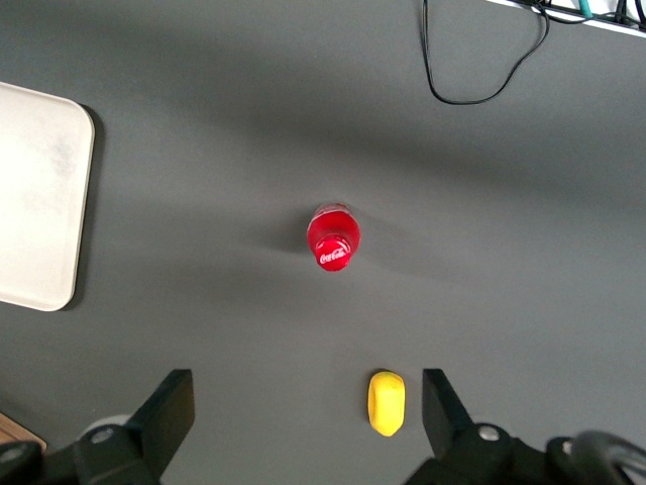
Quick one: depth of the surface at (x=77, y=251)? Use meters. roughly 0.489 m
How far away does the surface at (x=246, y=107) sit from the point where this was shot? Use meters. roughly 0.457 m
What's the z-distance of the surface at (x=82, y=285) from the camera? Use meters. roughly 0.500 m
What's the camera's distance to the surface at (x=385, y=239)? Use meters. roughly 0.484 m
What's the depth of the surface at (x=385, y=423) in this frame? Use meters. roughly 0.484 m
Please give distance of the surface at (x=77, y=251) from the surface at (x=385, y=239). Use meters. roughly 0.389 m
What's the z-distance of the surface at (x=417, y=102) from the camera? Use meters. roughly 0.454 m
